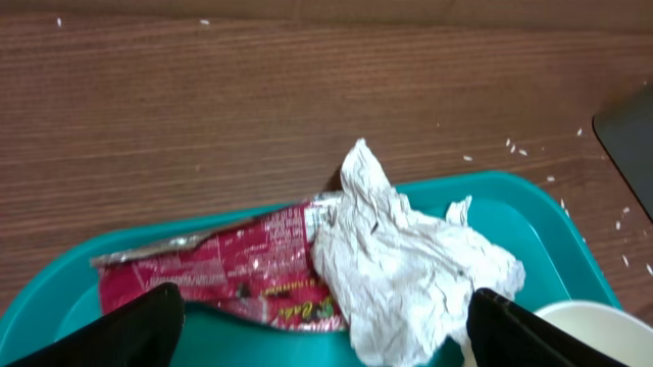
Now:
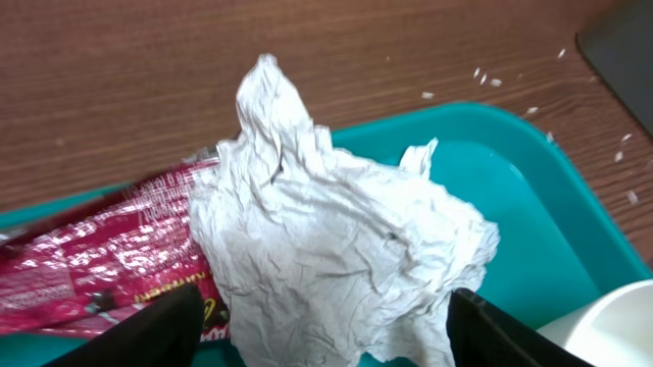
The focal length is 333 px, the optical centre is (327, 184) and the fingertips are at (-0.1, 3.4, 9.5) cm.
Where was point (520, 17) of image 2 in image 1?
[548, 98]
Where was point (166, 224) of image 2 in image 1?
[282, 243]
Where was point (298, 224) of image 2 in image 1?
[391, 264]
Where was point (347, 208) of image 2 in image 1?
[426, 253]
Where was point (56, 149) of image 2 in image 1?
[195, 173]
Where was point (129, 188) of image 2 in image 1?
[264, 215]
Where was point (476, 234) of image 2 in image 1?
[512, 271]
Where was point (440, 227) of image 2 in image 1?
[489, 266]
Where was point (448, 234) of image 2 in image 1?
[495, 271]
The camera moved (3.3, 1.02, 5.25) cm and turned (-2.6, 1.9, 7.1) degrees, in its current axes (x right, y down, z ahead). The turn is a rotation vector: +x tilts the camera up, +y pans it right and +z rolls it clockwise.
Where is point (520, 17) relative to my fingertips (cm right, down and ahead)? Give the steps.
Match in image 1: (548, 98)
Lens distortion: small
With the camera's turn undone = (548, 98) rotated by (2.6, -1.9, -7.1) degrees = (522, 58)
Shift in y = 58 − 17 = 41 px
Pixels from centre = 58 − 184 = -126 px
Depth = (focal length × move down − pixels from centre × move ahead) / shift = (333 × 1.02 − (-126) × 5.25) / 41 = (339.66 − (-661.5)) / 41 = 1001.16 / 41 = 24.4 cm
Right of the camera ≈ 14.4 cm
Down from the camera ≈ -12.4 cm
From the fingertips = (right, down, depth) − fingertips = (14.4, -12.4, 24.4) − (-0.1, 3.4, 9.5) = (14.5, -15.8, 14.9) cm
If I closed now, would that point be between the fingertips? no
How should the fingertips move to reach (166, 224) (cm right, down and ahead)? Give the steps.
Match in image 1: (282, 243)
Lens distortion: small
With the camera's turn undone = (282, 243) rotated by (2.6, -1.9, -7.1) degrees = (278, 234)
Shift in x = 278 − 166 = 112 px
Pixels from centre = 278 − 327 = -49 px
Depth = (focal length × move right − pixels from centre × move ahead) / shift = (333 × 3.3 − (-49) × 5.25) / 112 = (1098.9 − (-257.25)) / 112 = 1356.15 / 112 = 12.1 cm
Right of the camera = (x − centre x) × depth / focal length = (166 − 327) × 12.1 / 333 = -5.9 cm
Down from the camera = (y − centre y) × depth / focal length = (224 − 184) × 12.1 / 333 = 1.5 cm
From the fingertips = (right, down, depth) − fingertips = (-5.9, 1.5, 12.1) − (-0.1, 3.4, 9.5) = (-5.8, -1.9, 2.6) cm
If I closed now, would that point be between the fingertips? no
